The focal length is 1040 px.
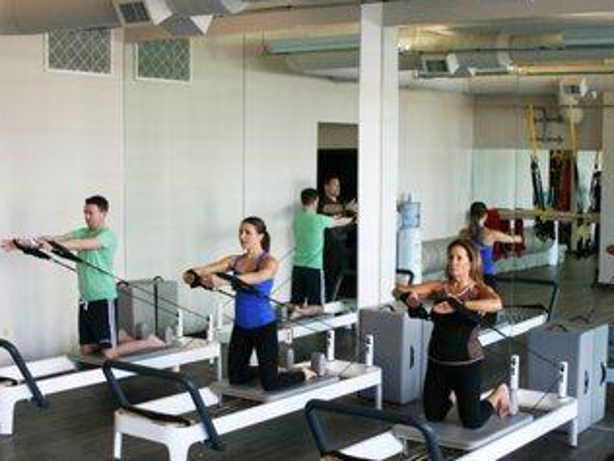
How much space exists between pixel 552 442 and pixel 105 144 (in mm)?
4197

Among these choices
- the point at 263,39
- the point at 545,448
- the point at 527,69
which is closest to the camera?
the point at 545,448

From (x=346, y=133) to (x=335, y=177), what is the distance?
0.36m

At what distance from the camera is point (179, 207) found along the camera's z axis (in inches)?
323

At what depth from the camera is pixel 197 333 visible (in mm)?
8238

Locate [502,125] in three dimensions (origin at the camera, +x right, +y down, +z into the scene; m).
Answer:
(1.27, -0.68, 6.74)

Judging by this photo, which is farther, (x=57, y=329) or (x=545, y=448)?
(x=57, y=329)

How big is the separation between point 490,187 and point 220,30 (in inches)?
101

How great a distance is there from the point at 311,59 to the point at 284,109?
0.53 m

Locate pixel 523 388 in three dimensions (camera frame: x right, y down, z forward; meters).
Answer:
(1.28, 0.93, 6.08)

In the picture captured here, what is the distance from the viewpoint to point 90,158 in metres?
7.91

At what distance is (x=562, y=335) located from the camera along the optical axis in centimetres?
561

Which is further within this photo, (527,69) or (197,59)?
(197,59)

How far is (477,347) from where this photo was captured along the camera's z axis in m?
4.75

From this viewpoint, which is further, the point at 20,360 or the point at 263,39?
the point at 263,39

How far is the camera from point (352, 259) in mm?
7978

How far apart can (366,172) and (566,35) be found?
1631 millimetres

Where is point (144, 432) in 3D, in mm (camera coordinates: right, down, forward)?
(-774, 965, 4947)

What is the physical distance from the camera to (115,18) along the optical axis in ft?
19.7

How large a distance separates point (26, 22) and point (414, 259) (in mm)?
3087

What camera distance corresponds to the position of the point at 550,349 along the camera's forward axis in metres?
5.66

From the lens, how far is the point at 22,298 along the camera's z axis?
7543 mm

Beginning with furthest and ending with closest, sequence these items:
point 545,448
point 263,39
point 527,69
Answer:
point 263,39
point 527,69
point 545,448
